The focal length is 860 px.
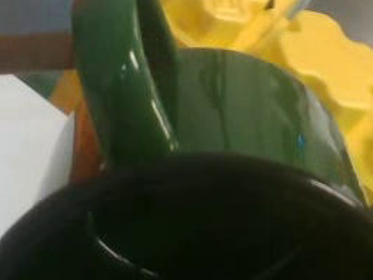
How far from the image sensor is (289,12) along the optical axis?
1124mm

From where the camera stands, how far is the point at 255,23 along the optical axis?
0.997 meters

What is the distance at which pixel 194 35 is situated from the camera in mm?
934

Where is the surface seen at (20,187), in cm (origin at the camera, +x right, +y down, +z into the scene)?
(-10.3, 3.0, 54.6)

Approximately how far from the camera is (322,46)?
0.942m

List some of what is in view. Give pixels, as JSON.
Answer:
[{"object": "green mug", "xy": [225, 124]}]

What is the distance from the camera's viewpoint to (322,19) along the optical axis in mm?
979

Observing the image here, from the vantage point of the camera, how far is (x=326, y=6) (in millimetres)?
2363

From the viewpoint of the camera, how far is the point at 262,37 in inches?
39.39

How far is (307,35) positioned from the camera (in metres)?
0.946
